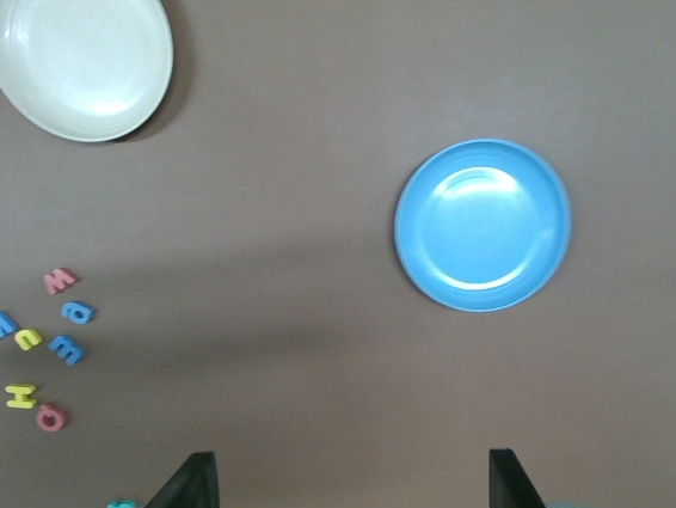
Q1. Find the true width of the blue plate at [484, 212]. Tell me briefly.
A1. The span of the blue plate at [484, 212] from edge to edge is 7.9 inches.

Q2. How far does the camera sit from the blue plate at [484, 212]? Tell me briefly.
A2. From the viewpoint of this photo, the blue plate at [484, 212] is 21.4 inches away.

